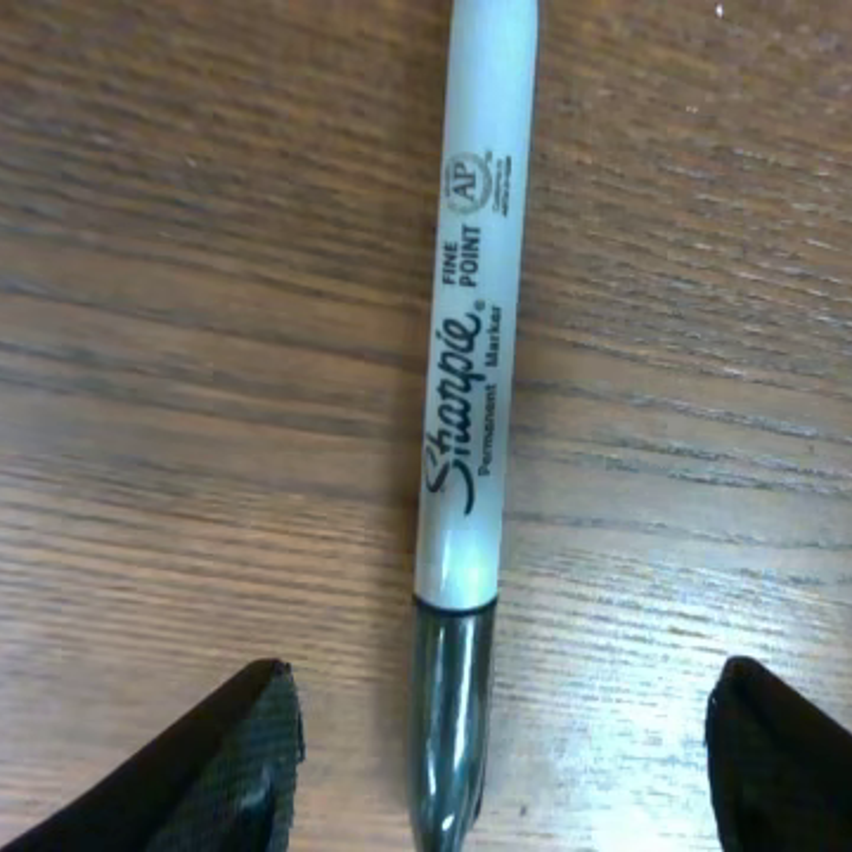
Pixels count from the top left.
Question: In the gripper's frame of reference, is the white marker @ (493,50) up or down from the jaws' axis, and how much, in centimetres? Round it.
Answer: up by 7 cm

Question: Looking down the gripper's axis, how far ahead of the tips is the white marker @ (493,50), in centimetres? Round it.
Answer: about 3 cm

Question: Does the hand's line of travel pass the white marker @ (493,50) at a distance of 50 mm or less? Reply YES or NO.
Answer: NO

